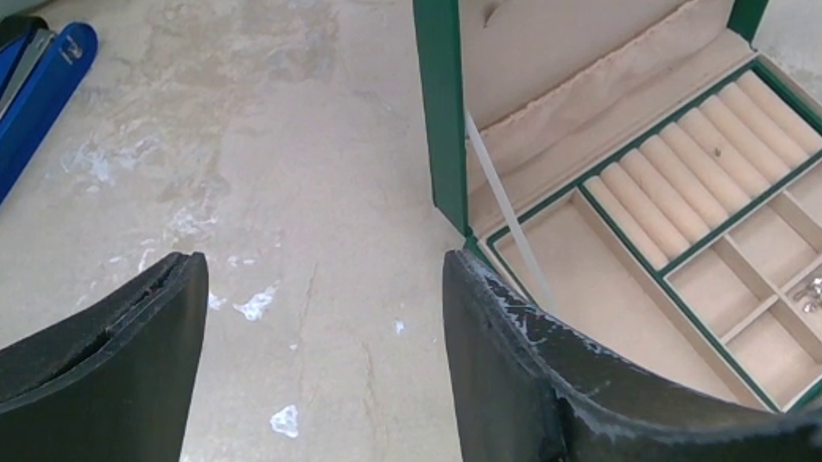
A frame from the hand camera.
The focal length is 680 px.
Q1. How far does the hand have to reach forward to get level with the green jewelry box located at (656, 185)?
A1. 6.5in

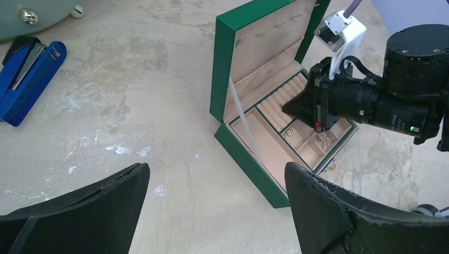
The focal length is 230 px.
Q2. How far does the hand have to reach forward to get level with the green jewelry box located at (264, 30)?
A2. 8.9in

